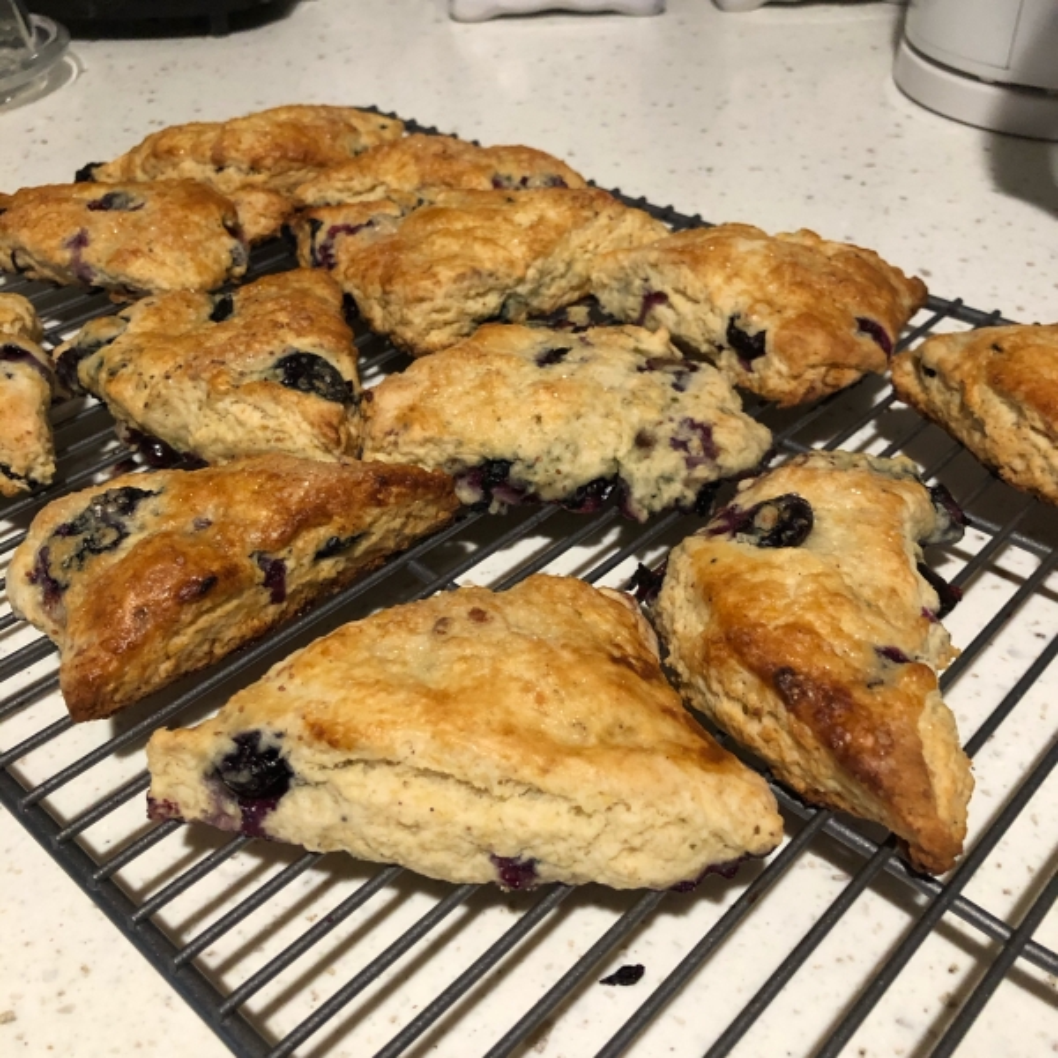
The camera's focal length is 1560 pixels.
At its longest, the blueberry scone at (475,746) measures roughly 11.0 cm.
The distance between the camera and the blueberry scone at (475,746) comes out to 27.8 cm.
